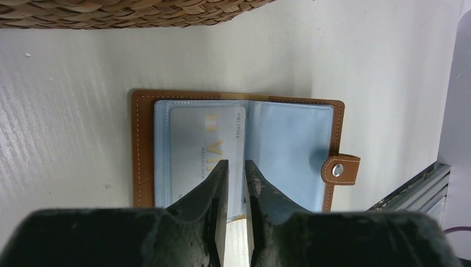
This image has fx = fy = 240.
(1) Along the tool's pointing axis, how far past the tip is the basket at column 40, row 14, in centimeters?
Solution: 0.6 cm
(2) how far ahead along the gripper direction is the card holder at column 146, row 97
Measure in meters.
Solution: 0.027 m
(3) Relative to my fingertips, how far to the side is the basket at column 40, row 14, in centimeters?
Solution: 6.8 cm to the left
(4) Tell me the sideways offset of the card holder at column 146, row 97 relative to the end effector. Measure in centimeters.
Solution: 5.3 cm to the left
